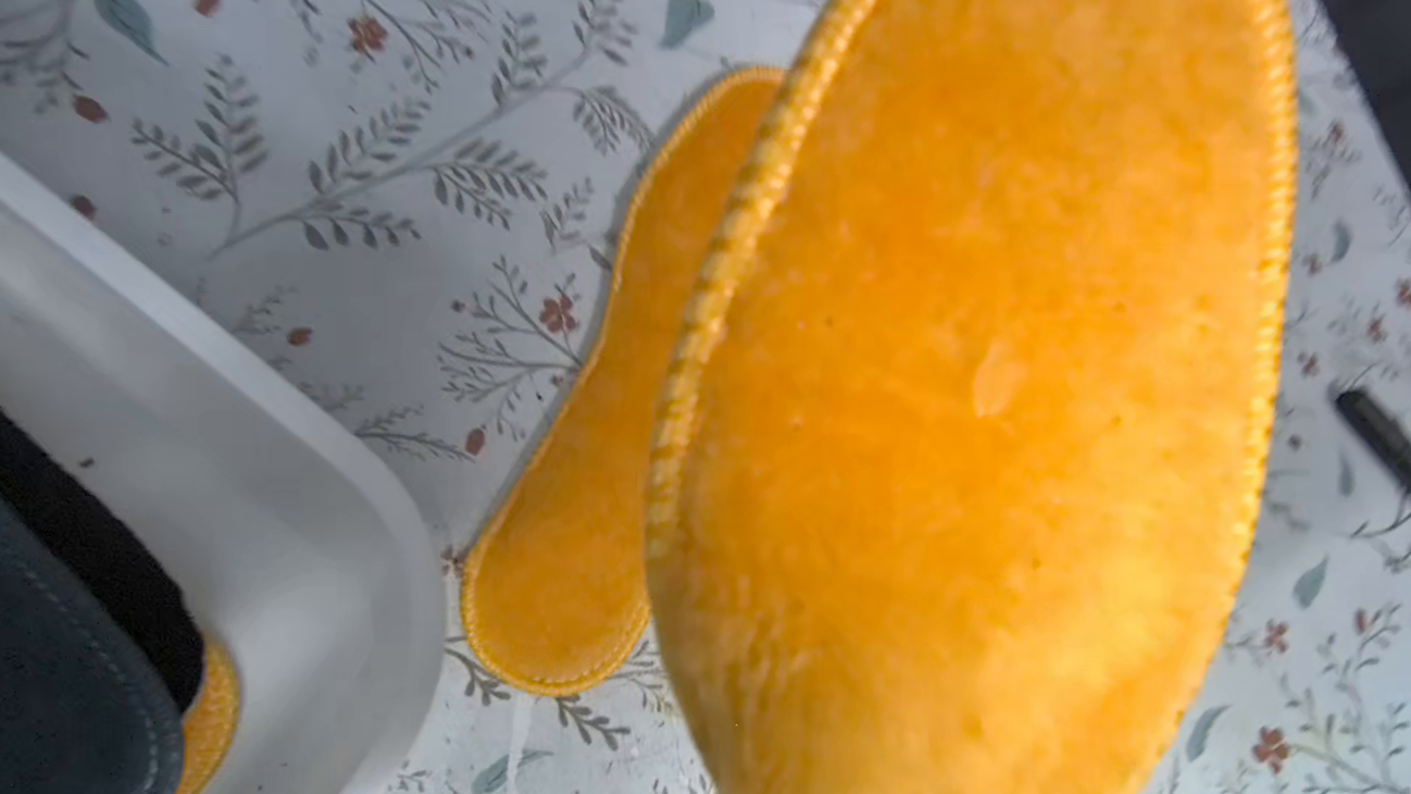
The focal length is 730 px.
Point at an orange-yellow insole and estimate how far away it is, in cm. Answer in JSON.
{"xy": [552, 577], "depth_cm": 23.7}
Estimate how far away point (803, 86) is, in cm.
7.2
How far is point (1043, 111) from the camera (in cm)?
8.1
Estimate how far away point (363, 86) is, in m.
0.254
